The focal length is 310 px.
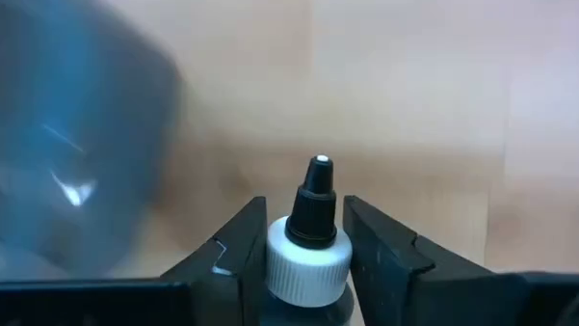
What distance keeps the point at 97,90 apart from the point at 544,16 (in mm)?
203

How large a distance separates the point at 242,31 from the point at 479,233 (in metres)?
0.139

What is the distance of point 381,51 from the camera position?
138mm

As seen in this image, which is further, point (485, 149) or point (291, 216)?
point (485, 149)

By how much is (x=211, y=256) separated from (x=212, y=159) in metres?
0.091

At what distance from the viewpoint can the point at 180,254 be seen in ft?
0.515

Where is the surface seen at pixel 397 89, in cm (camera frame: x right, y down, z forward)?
(4.7, -3.2, 13.8)

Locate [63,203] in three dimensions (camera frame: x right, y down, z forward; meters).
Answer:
(-0.120, 0.021, 0.163)

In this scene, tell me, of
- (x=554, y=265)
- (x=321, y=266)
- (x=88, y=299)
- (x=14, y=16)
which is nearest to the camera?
(x=88, y=299)

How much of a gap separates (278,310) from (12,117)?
0.174 metres

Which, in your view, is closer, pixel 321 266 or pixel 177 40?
pixel 321 266

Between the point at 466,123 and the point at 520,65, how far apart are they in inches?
1.23

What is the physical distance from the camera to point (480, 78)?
5.23 inches

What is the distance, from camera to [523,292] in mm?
39

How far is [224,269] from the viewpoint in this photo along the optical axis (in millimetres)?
60

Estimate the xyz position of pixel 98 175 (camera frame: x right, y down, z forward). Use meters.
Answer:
(-0.099, 0.006, 0.159)

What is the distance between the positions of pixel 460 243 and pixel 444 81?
7.1cm

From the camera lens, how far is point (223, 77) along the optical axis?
0.147 meters

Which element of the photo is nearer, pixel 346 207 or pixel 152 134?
pixel 346 207

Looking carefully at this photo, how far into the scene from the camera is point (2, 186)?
16.6cm

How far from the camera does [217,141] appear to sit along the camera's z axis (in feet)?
0.492

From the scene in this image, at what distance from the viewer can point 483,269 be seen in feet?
0.207

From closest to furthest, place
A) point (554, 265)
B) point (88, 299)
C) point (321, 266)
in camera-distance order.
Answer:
point (88, 299) < point (321, 266) < point (554, 265)
